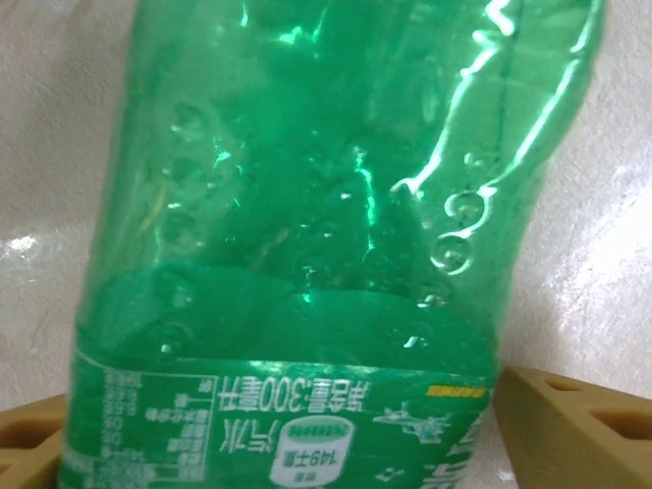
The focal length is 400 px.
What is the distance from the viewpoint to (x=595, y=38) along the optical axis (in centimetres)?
7.8

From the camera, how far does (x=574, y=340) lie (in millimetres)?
89

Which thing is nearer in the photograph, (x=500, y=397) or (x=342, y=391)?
(x=342, y=391)

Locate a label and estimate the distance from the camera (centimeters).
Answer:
[286,439], 6.0 centimeters

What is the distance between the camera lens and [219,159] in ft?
0.224

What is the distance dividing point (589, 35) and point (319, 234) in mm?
68

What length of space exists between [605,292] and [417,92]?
0.200ft

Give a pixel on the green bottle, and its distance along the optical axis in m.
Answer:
[326, 204], 0.069 m

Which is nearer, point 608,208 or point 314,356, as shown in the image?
point 314,356

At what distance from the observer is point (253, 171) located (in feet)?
0.224

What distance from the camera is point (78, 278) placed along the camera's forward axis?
3.73 inches

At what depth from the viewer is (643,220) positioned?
84 mm

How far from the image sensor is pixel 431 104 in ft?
0.252

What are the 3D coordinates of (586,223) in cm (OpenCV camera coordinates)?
(5.7, -0.4, 8.5)

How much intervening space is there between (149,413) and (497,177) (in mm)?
76

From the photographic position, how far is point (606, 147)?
8.2 cm

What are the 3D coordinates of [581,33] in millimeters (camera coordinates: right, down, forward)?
(52, -42, 78)

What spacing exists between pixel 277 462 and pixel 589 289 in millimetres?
75

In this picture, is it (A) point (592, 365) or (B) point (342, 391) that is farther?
(A) point (592, 365)
